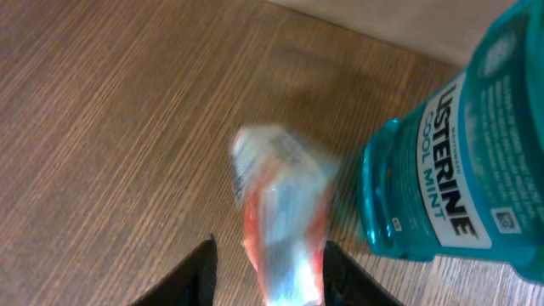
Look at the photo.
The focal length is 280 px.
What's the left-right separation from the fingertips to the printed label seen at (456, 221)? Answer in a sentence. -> The side offset from the fingertips to the printed label seen at (456, 221) works out to 0.060 meters to the right.
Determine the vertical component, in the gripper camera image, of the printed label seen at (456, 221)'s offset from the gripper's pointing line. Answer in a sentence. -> In the wrist view, the vertical jog that puts the tool tip in line with the printed label seen at (456, 221) is 0.015 meters up.
